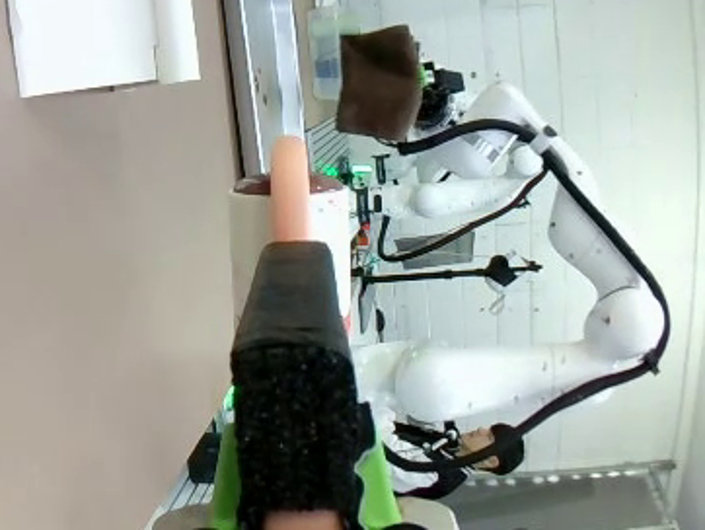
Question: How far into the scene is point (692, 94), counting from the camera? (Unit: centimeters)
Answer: 348.0 cm

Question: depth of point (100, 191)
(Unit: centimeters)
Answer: 46.7 cm

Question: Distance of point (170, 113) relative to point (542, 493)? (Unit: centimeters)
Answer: 432.7 cm

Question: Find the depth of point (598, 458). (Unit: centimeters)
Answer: 427.8 cm

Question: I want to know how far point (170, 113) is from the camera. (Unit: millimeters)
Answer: 598 mm

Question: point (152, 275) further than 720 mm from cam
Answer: no

